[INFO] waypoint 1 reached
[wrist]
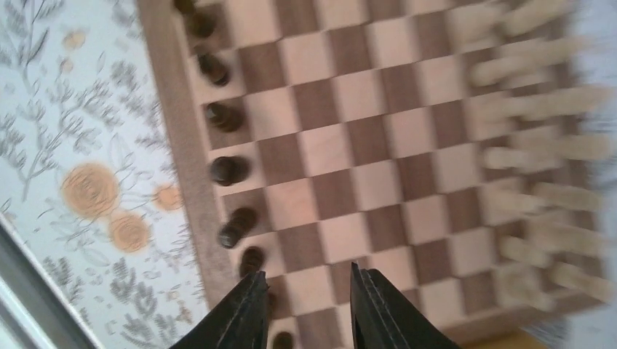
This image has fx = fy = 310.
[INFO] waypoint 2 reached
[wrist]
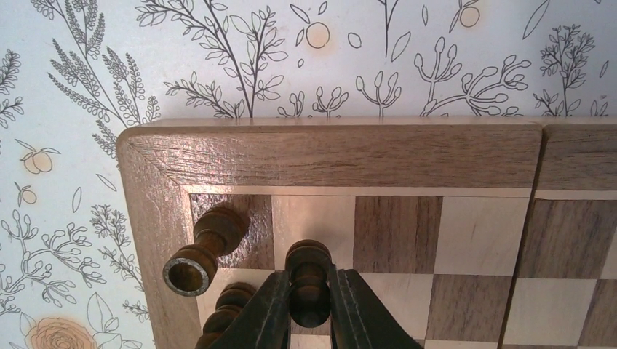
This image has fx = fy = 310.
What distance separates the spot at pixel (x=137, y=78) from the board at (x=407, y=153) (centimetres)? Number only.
10.8

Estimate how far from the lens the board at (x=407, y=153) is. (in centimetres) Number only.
10.2

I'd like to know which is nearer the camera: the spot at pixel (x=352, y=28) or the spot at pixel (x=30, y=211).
spot at pixel (x=352, y=28)

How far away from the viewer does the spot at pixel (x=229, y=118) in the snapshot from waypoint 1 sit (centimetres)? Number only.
17.6

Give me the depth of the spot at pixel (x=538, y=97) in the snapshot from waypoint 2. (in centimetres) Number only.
11.7

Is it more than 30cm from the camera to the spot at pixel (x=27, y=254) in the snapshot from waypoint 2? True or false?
false

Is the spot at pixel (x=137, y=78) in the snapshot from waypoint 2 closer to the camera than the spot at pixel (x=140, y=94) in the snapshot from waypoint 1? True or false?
true

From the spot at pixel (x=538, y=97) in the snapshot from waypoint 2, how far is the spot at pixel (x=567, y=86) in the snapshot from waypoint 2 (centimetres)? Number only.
1.0

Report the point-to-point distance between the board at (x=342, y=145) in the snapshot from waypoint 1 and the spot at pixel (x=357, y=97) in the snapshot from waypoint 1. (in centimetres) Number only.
3.4

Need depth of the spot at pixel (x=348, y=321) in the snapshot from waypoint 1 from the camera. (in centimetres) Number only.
21.7

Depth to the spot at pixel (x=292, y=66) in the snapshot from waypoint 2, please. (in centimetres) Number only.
12.0

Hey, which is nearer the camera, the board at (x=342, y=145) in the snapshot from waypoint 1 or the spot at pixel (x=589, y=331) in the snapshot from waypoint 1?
board at (x=342, y=145) in the snapshot from waypoint 1

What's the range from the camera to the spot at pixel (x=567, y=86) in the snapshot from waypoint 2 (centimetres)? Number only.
11.6

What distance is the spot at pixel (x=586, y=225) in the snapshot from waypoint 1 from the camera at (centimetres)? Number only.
22.7

